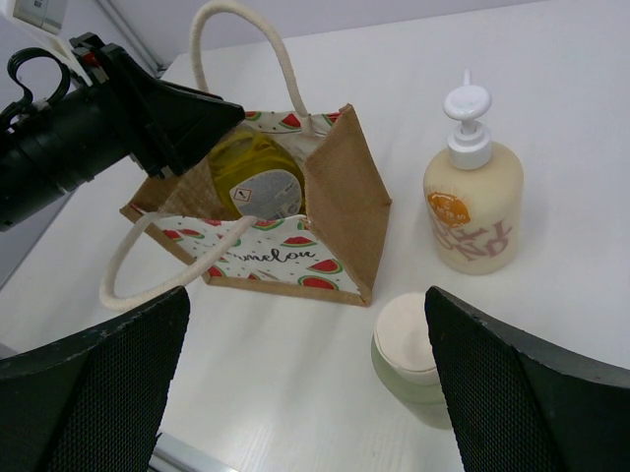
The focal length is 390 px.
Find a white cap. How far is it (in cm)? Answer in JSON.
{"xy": [469, 100], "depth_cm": 24.9}
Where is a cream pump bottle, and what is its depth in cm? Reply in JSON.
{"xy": [473, 179], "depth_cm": 28.6}
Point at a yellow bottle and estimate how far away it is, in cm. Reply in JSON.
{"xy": [257, 176], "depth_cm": 39.0}
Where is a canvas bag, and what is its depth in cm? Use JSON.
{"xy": [320, 255], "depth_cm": 34.7}
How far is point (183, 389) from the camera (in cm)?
42.9
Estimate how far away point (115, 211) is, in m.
0.664
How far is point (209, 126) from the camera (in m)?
0.316
